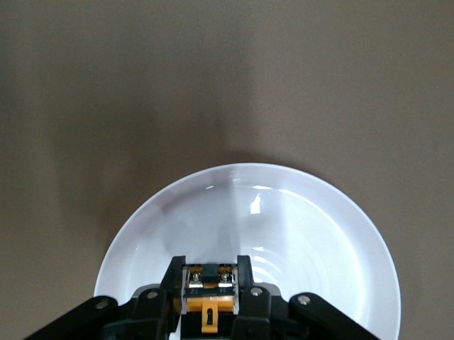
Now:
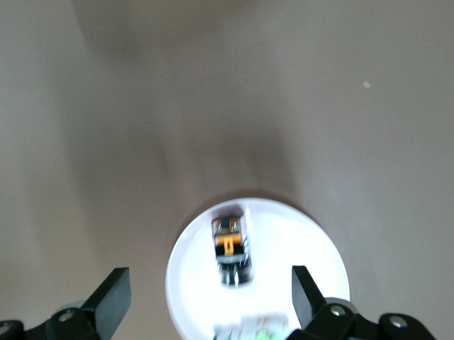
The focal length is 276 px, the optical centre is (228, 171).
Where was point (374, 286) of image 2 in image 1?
[416, 314]
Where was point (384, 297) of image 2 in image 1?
[424, 330]
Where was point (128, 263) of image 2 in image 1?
[22, 241]
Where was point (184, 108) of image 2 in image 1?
out of view
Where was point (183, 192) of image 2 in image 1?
[151, 129]
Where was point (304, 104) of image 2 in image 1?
[379, 27]
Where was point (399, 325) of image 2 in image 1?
on the gripper
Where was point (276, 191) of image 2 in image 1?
[308, 156]
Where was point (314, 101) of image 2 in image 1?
[394, 26]
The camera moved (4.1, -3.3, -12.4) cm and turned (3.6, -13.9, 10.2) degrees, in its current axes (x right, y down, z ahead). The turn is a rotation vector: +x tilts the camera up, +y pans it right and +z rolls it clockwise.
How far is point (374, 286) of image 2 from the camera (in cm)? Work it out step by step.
In image 1: (416, 314)
Lens distortion: small
Corrected for the turn = (416, 314) rotated by (-3.6, 13.9, -10.2) degrees = (581, 324)
Parallax in x = 581 − 374 = 207 px
Pixels from centre = 581 − 228 = 353 px
Depth = (focal length × move right − pixels from centre × move ahead) / parallax = (276 × 4.1 − 353 × (-12.4)) / 207 = (1131.6 − (-4377.2)) / 207 = 5508.8 / 207 = 26.6 cm
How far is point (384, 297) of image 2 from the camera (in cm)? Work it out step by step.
In image 1: (424, 330)
Lens distortion: small
Corrected for the turn = (424, 330) rotated by (-3.6, 13.9, -10.2) degrees = (600, 345)
Parallax in x = 600 − 384 = 216 px
Pixels from centre = 600 − 228 = 372 px
Depth = (focal length × move right − pixels from centre × move ahead) / parallax = (276 × 4.1 − 372 × (-12.4)) / 216 = (1131.6 − (-4612.8)) / 216 = 5744.4 / 216 = 26.6 cm
